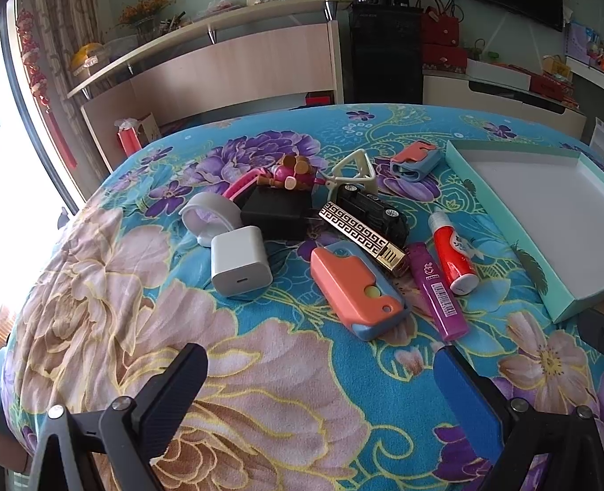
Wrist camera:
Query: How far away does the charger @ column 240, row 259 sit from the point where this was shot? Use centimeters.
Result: Depth: 18.5 centimeters.
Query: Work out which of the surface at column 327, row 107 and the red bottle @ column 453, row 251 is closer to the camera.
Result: The red bottle @ column 453, row 251 is closer to the camera.
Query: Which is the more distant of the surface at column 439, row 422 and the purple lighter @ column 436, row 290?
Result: The farther one is the purple lighter @ column 436, row 290.
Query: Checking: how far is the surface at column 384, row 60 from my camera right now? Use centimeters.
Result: The surface at column 384, row 60 sits about 102.5 centimeters away.
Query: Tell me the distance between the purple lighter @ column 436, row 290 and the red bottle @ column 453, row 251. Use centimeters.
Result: Roughly 3.1 centimeters.
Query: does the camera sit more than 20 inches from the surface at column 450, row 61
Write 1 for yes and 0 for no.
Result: 1
